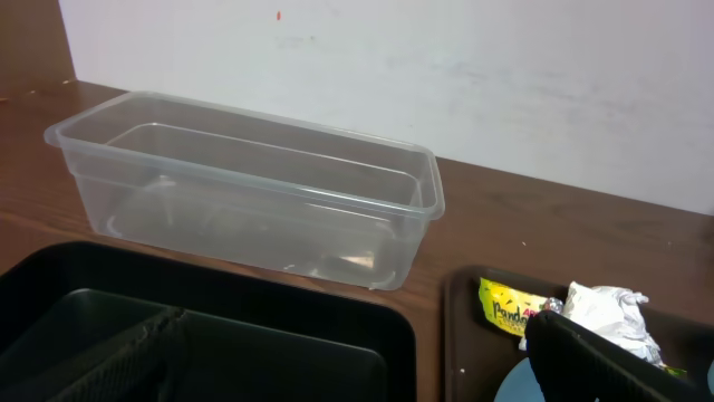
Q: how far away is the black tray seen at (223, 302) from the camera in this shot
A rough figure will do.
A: 27 cm
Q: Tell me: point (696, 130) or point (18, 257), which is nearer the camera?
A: point (18, 257)
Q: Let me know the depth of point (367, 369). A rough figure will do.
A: 26 cm
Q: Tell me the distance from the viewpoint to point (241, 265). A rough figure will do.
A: 33 cm
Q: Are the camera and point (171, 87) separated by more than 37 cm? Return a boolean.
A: true
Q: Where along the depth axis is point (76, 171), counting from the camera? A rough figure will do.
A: 29 cm
